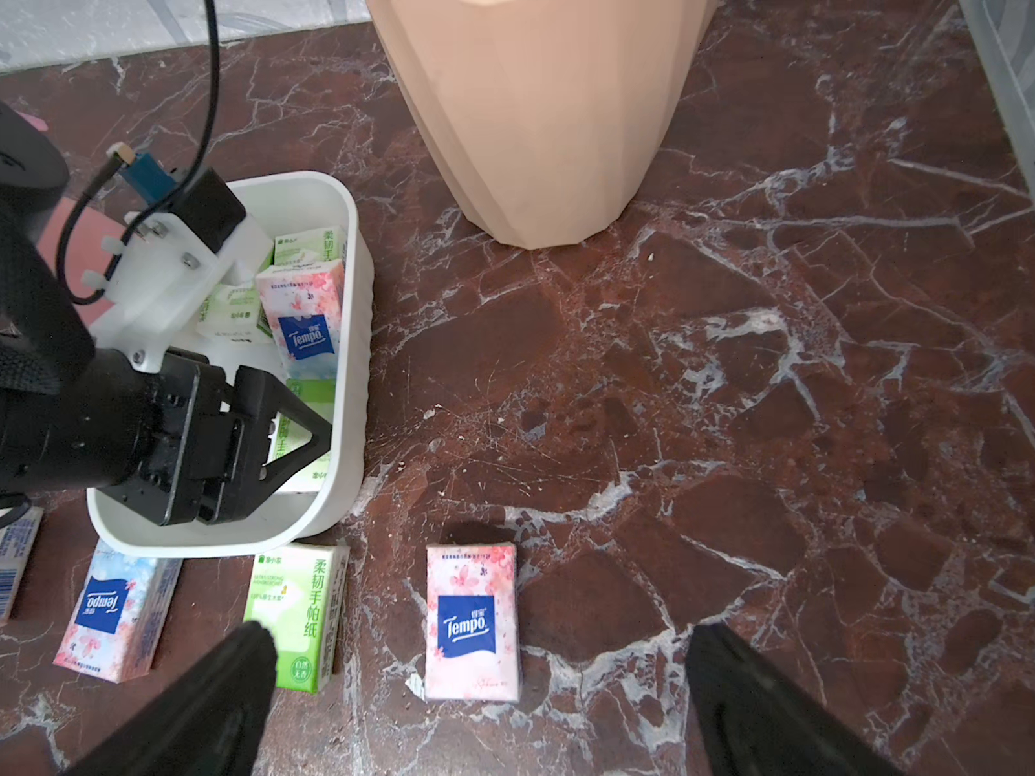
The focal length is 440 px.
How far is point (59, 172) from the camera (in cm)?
12.6
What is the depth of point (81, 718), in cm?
29.0
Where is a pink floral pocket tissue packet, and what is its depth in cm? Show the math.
Position in the image: (470, 575)
Endpoints: (427, 623), (516, 623)
Span in pixels = 516 - 427 = 89 px
Physical span: about 5.1 cm
Distance = focal length * physical span / span in pixels = 440 * 5.1 / 89 = 25.2 cm
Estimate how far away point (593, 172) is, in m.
0.26
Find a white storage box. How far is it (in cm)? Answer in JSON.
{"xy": [294, 200], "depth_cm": 33.2}
